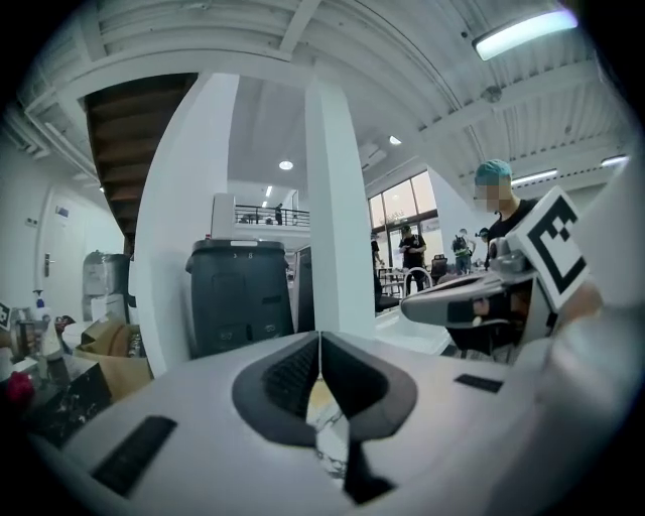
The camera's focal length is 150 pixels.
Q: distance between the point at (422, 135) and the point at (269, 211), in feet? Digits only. 17.3
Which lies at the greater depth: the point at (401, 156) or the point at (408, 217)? point at (408, 217)
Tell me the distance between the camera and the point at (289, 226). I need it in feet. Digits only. 17.8
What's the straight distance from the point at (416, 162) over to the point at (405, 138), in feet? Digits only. 12.3
